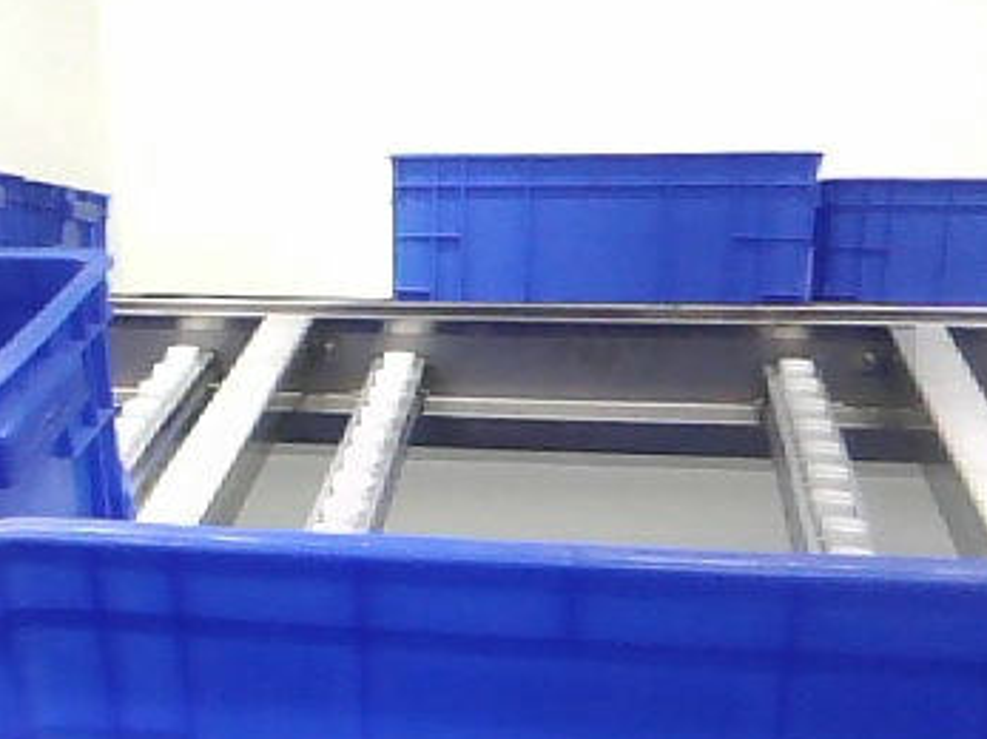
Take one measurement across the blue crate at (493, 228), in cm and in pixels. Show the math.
Actual span ~ 41.9 cm
Opposite edges: (396, 228), (812, 228)
Span in the image = 812 - 396 = 416 px
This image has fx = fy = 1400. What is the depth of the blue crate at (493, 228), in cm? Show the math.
Depth = focal length * actual span / span in the image = 1400 * 41.9 / 416 = 141.0 cm
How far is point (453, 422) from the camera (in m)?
1.113
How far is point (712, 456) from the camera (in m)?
1.075
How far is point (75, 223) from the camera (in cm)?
197.2
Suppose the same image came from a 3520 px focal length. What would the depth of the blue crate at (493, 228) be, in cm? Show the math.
Depth = focal length * actual span / span in the image = 3520 * 41.9 / 416 = 354.5 cm
